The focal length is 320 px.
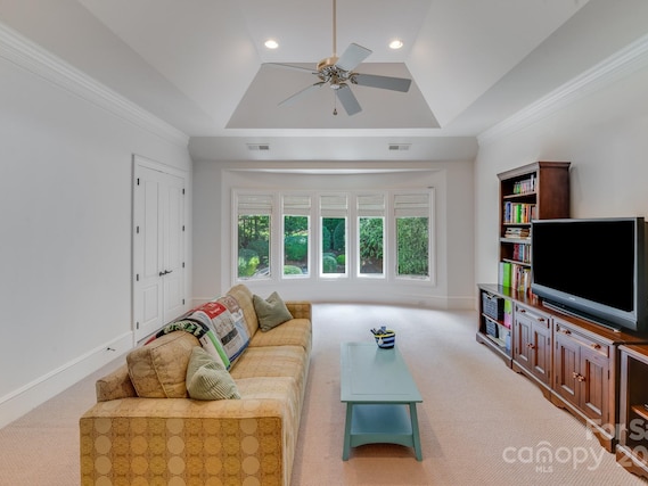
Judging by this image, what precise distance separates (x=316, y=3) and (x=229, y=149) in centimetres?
309

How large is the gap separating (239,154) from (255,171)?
0.45 meters

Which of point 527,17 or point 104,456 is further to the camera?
point 527,17

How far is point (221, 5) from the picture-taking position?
2867 mm

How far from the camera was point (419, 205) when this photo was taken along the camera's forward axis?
19.7 ft

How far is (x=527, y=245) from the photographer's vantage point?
353cm

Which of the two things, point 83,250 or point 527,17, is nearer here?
point 527,17

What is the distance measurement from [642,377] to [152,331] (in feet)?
17.0

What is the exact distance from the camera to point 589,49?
2534 millimetres

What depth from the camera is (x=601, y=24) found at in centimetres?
223

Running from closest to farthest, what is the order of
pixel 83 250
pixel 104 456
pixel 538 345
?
pixel 104 456 < pixel 538 345 < pixel 83 250

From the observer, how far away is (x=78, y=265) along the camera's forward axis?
3313 mm

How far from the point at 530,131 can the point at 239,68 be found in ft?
11.8

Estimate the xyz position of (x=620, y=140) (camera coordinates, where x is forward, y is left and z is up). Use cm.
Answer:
(266, -256, 88)

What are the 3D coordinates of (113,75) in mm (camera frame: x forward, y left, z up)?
(3222, 2028, 1618)

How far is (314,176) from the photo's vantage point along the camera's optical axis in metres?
6.28

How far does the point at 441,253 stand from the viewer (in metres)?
5.75

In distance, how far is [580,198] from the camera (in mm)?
3096

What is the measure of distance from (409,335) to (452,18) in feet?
11.9

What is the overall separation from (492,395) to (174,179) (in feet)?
16.8

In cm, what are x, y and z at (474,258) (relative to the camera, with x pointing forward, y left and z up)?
(562, -269, -29)

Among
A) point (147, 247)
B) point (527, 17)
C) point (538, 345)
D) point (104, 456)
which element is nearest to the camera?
point (104, 456)

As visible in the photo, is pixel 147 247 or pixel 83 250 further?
pixel 147 247
